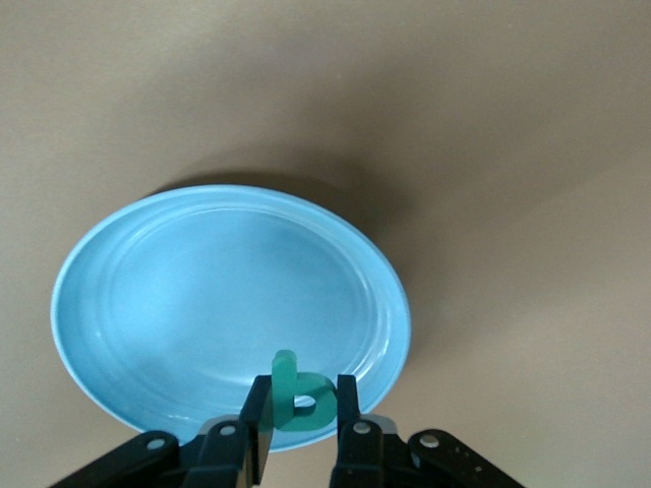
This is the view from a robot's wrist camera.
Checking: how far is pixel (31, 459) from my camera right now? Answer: 296mm
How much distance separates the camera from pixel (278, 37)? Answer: 172mm
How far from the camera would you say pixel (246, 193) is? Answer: 181mm
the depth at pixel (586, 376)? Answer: 294mm
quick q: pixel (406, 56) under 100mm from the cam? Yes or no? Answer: no
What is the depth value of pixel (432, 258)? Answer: 233mm
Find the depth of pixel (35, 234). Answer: 209mm
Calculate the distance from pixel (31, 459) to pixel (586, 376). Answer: 423mm
